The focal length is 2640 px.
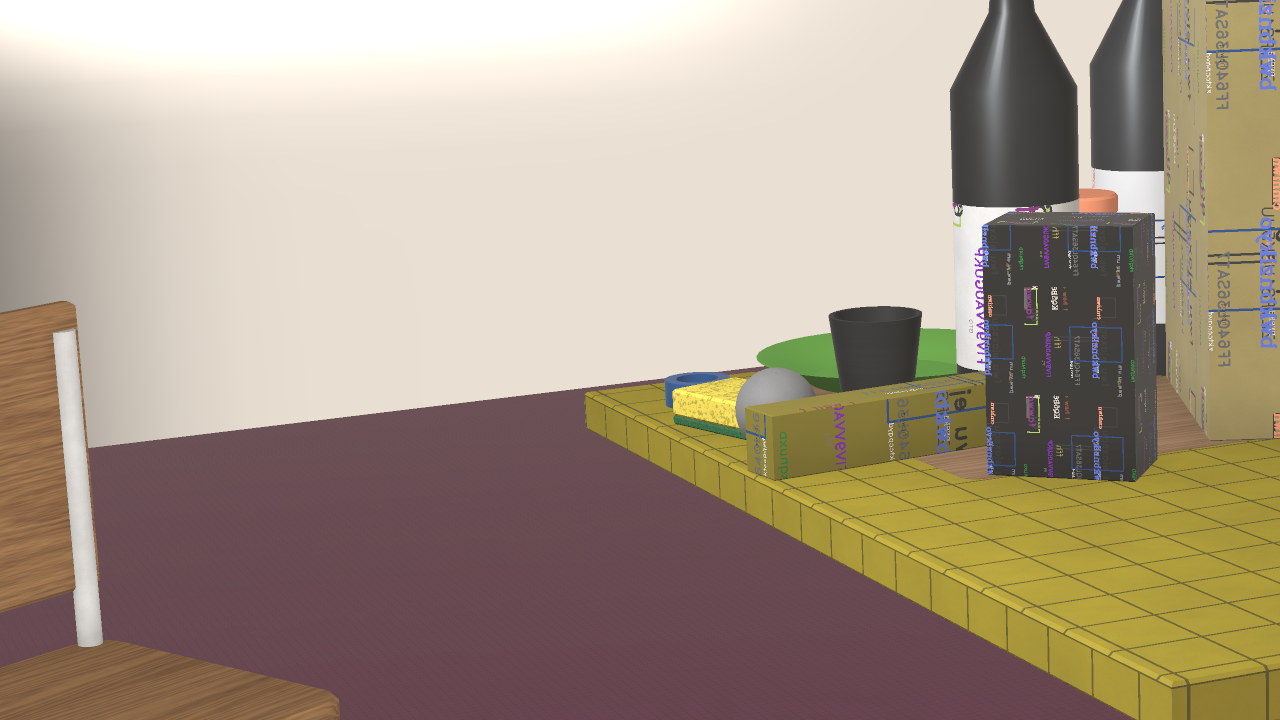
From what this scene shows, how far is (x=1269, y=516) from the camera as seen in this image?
1.566 metres

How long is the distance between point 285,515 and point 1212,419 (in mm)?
3892

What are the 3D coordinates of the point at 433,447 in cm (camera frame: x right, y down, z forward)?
(-47.5, 20.1, 605.8)

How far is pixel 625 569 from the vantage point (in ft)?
16.183

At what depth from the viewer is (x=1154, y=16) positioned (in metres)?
1.957

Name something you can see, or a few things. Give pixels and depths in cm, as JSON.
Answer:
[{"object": "box", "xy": [1070, 344], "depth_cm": 166.3}]

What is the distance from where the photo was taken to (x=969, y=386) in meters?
1.770

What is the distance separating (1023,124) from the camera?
70.52 inches

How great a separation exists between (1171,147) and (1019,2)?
0.601ft

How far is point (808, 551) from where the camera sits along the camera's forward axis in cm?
499.7

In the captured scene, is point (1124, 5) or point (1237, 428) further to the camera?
point (1124, 5)

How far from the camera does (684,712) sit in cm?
408.9

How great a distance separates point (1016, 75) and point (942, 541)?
39.6cm

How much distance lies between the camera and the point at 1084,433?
5.479 feet

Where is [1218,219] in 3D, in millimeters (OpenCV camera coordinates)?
(381, -93, 1737)

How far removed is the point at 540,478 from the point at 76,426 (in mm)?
2811

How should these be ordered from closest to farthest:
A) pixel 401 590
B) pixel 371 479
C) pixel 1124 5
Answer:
pixel 1124 5
pixel 401 590
pixel 371 479

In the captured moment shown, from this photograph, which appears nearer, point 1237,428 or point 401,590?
point 1237,428
